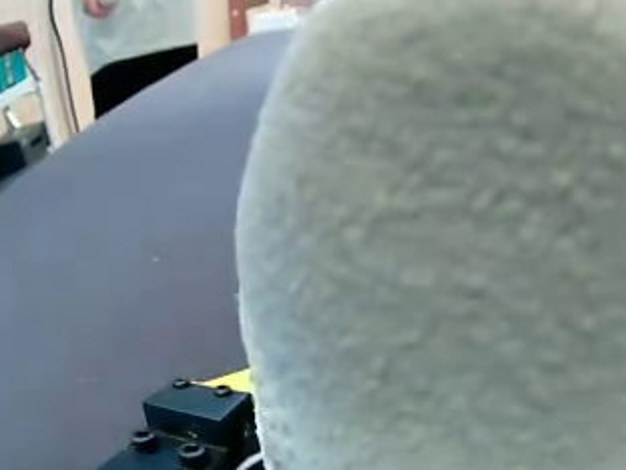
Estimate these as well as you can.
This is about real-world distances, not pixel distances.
point-to-point distance pixel [227, 266]–pixel [239, 119]: 0.21 m
lens-to-pixel [197, 250] distance: 0.22 m
camera range to pixel [227, 266]: 0.20 m
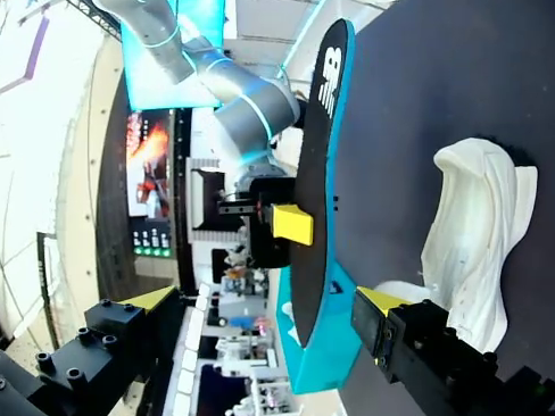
point-to-point distance pixel [190, 268]–pixel [84, 284]: 3.27 m
lens-to-pixel [261, 354] distance: 4.88 m
camera range to pixel [258, 332]: 5.51 m
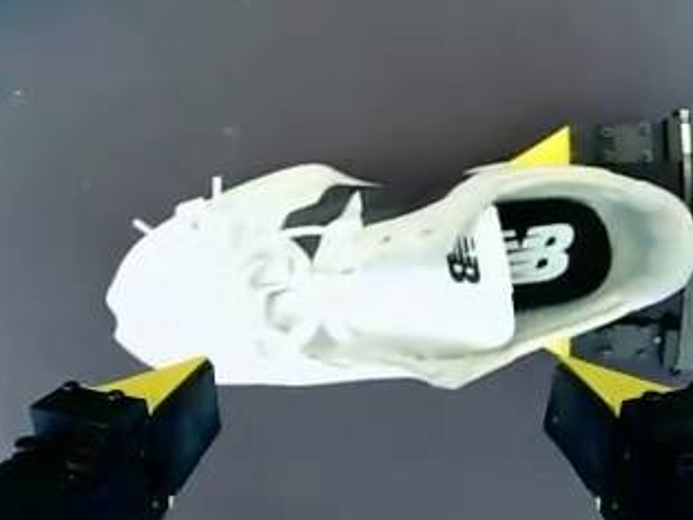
point-to-point distance pixel [592, 25]–pixel [280, 151]: 0.21 m
lens-to-pixel [592, 25] distance: 0.24 m
camera range to pixel [572, 23]: 0.24 m
